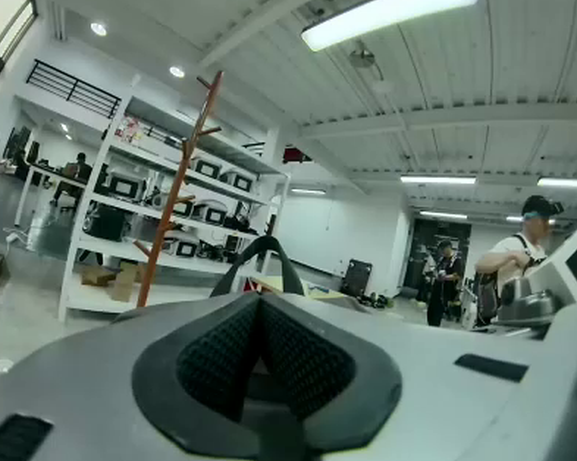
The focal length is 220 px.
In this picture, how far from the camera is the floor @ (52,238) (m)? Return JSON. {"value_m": 1.64}
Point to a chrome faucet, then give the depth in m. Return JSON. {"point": null, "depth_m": null}
